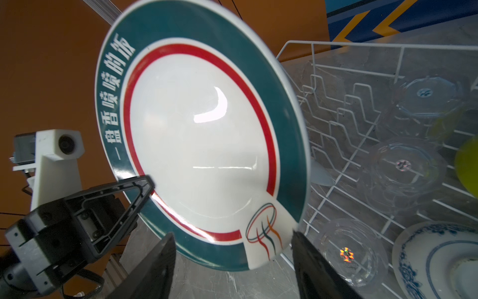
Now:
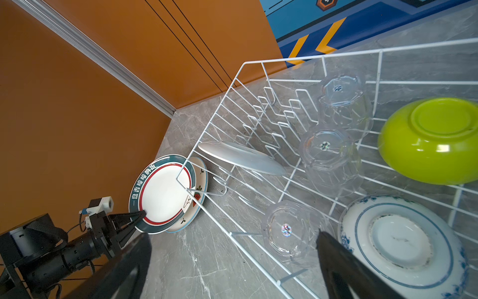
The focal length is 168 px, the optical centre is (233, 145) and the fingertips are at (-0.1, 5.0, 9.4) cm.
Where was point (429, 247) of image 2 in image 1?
out of view
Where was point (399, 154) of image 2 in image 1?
out of view
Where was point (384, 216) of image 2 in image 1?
[473, 260]
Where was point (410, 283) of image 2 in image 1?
out of view
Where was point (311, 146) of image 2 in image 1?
[382, 161]
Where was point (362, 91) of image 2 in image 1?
[463, 103]
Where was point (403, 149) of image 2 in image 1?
out of view
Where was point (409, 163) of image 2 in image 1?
out of view
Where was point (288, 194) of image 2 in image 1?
[329, 201]
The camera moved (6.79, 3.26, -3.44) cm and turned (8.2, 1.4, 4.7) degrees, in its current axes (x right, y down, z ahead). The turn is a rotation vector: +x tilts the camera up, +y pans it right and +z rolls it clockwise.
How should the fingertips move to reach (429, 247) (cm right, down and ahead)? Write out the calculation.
Same point in image 1: out of view, so can't triangulate
Depth by eye: about 16.1 cm
Right of the camera: about 18.9 cm
Down from the camera: about 9.2 cm
Offset = (right, down, depth) - fingertips = (18.9, 9.2, 16.1) - (-0.1, 5.0, 9.4) = (19.0, 4.2, 6.7) cm
Would the fingertips close on that exact spot? no
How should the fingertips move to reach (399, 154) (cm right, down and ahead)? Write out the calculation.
Same point in image 1: out of view, so can't triangulate
Depth by eye: about 21.1 cm
Right of the camera: about 21.0 cm
Down from the camera: about 1.1 cm
Offset = (right, down, depth) - fingertips = (21.0, 1.1, 21.1) - (-0.1, 5.0, 9.4) = (21.1, -3.9, 11.7) cm
Would the fingertips close on that exact spot? no
